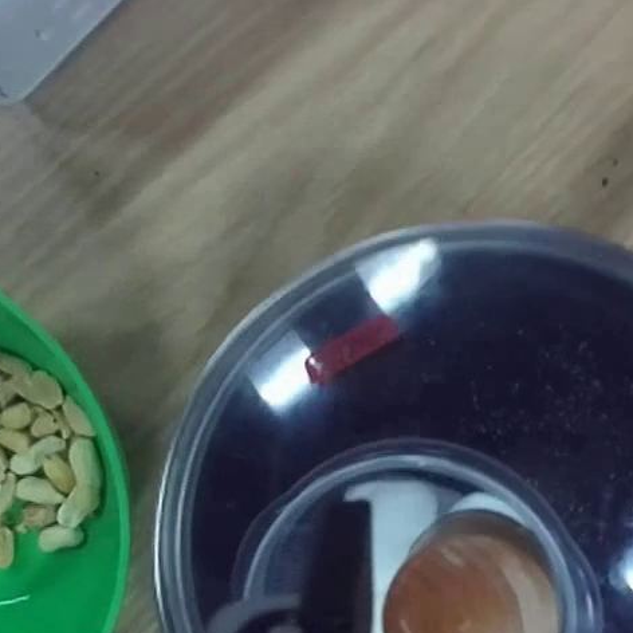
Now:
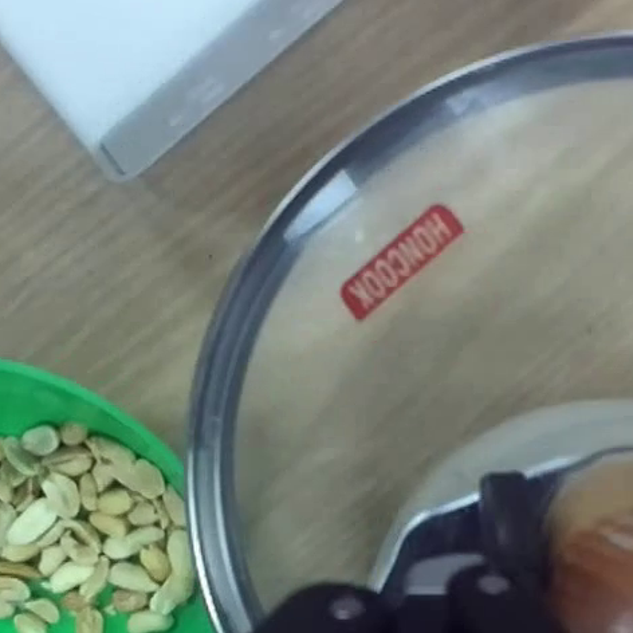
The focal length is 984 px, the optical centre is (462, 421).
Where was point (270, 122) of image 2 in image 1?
[144, 38]
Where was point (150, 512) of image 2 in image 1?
[50, 422]
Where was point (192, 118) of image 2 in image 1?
[65, 34]
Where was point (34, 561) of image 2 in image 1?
out of view
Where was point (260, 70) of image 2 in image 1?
out of view
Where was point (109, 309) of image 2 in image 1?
[5, 233]
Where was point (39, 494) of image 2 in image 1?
out of view
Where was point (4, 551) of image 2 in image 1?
out of view
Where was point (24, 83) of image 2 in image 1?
out of view
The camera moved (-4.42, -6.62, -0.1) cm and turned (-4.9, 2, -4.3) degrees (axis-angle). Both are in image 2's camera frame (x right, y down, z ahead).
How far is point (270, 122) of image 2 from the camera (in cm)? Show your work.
In image 1: (144, 38)
Lens distortion: small
Without the rotation = (144, 38) rotated by (4.9, -2, 4.3) degrees = (127, -93)
Parallax in y = -93 − 122 = -215 px
Pixels from centre = -93 − 421 = -514 px
Depth = (focal length × move down − pixels from centre × move ahead) / parallax = (984 × (-6.62) − (-514) × (-0.1)) / (-215) = (-6514.08 − 51.4) / (-215) = -6565.48 / (-215) = 30.5 cm
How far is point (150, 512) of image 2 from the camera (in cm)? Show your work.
In image 1: (50, 422)
Lens distortion: small
Without the rotation = (50, 422) rotated by (4.9, -2, 4.3) degrees = (11, 304)
Parallax in y = 304 − 512 = -208 px
Pixels from centre = 304 − 421 = -117 px
Depth = (focal length × move down − pixels from centre × move ahead) / parallax = (984 × (-6.62) − (-117) × (-0.1)) / (-208) = (-6514.08 − 11.7) / (-208) = -6525.78 / (-208) = 31.4 cm
